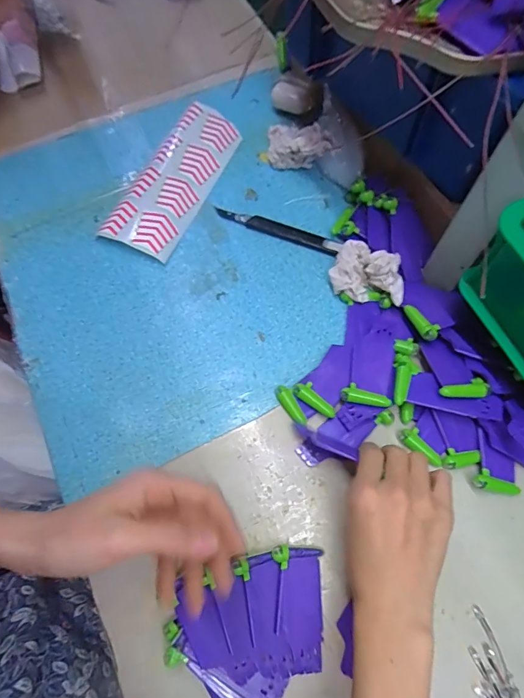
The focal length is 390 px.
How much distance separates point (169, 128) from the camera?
1.653 feet

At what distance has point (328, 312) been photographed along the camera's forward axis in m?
0.412

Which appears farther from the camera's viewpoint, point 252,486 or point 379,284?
point 379,284

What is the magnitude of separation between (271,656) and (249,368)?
0.797 ft

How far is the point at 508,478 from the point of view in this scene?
32.9 centimetres

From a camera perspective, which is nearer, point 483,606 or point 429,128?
point 483,606

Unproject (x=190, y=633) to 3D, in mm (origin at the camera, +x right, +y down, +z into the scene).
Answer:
(-55, 220, 275)

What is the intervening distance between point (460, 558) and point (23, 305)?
0.482 meters

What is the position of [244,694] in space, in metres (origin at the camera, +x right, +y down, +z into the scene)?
(-0.013, 0.258, 0.260)

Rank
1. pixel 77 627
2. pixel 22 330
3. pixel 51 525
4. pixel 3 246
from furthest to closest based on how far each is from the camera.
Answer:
1. pixel 3 246
2. pixel 22 330
3. pixel 77 627
4. pixel 51 525

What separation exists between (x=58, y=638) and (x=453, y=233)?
1.625 feet

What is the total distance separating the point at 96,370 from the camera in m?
0.384

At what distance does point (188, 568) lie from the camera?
8.91 inches

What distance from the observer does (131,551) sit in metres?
0.207

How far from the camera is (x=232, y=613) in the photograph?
0.283 m

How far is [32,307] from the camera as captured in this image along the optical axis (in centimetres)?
41.3

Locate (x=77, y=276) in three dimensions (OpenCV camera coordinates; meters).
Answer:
(-0.198, -0.072, 0.432)

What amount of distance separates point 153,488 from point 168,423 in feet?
0.410

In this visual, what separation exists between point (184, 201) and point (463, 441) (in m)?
0.388

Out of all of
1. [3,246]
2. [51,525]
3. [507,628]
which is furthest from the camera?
[3,246]

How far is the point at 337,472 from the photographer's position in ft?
1.116

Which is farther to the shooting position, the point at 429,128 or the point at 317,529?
the point at 429,128

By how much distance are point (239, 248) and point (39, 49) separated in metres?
0.416
